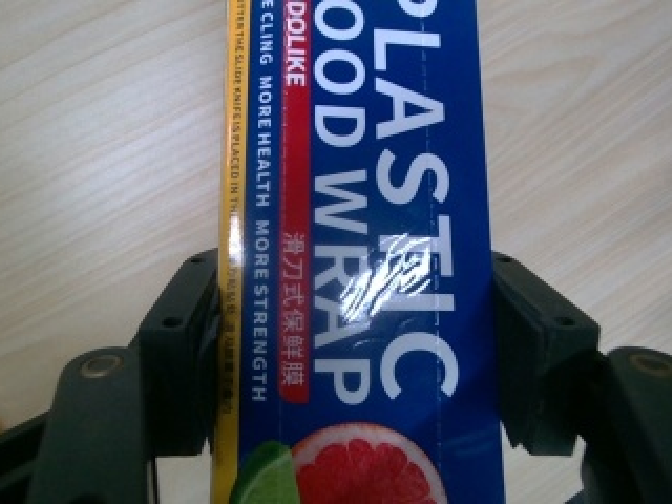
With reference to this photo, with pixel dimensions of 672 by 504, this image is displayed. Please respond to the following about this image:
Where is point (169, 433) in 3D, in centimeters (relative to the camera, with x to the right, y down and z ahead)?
(-2.8, 3.0, 7.3)

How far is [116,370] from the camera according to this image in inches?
2.52

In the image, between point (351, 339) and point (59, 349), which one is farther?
point (59, 349)

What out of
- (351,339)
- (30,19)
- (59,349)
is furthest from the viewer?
(59,349)

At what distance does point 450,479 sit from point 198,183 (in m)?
0.169

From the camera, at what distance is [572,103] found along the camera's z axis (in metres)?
0.264

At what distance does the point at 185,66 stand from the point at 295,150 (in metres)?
0.139

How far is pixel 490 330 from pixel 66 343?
0.635 feet

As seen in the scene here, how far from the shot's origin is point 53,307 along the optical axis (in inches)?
7.84

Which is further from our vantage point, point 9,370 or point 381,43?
point 9,370

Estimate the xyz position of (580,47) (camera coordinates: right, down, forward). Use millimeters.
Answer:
(134, -113, 261)

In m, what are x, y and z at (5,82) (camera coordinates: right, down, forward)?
(-0.140, -0.072, 0.181)

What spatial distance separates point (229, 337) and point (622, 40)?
0.955 ft

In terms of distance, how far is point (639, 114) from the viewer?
0.913 ft

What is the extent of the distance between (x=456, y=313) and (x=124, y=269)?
16.7 centimetres

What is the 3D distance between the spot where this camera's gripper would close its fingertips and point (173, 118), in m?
0.136

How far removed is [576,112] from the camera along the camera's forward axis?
266 mm

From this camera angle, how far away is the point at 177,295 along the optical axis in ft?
0.260

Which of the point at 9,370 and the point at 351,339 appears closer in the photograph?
the point at 351,339

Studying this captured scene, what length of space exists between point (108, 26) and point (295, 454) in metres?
0.196

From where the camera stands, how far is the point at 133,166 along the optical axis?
0.201 m

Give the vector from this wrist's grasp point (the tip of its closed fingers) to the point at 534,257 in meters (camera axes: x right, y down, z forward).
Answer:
(0.113, -0.005, 0.157)

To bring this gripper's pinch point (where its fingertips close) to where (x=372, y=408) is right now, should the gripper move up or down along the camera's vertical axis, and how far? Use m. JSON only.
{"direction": "down", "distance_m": 0.022}

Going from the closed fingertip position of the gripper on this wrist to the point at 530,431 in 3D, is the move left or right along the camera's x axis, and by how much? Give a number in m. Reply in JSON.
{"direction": "right", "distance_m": 0.033}

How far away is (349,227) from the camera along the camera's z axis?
9.2 cm

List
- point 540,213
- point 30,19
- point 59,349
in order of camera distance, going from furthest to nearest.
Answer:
1. point 540,213
2. point 59,349
3. point 30,19

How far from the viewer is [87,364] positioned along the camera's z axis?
0.065 m
